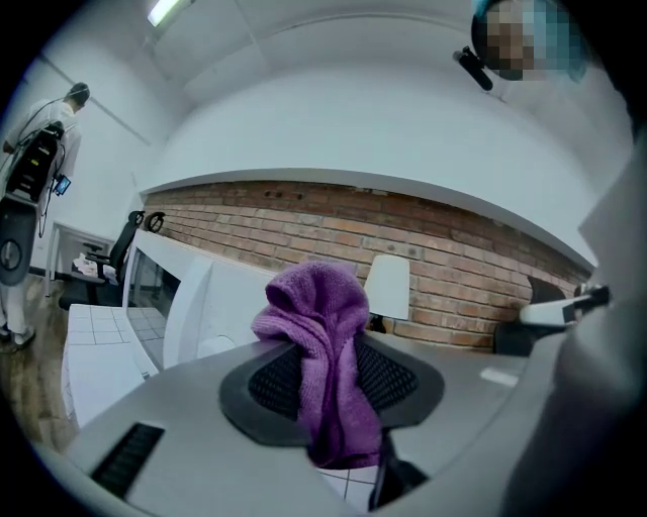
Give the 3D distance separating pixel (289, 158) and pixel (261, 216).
I'd say 31.5cm.
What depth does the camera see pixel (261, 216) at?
72.6cm, roughly.
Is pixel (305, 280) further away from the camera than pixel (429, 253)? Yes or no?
No
